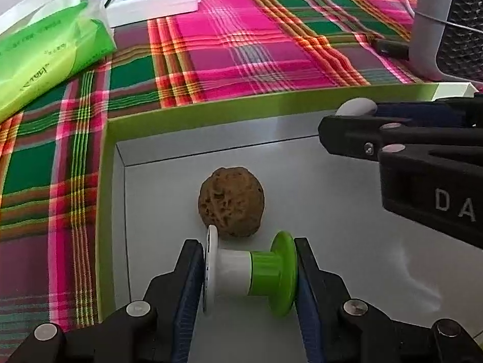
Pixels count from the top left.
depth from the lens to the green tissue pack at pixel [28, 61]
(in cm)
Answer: 19.1 cm
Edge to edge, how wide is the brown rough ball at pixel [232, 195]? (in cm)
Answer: 2.8 cm
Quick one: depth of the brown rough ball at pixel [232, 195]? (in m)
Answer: 0.126 m
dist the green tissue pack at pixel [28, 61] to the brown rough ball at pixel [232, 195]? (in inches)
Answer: 7.8 in
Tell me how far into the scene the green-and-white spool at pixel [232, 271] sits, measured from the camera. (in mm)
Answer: 106 mm
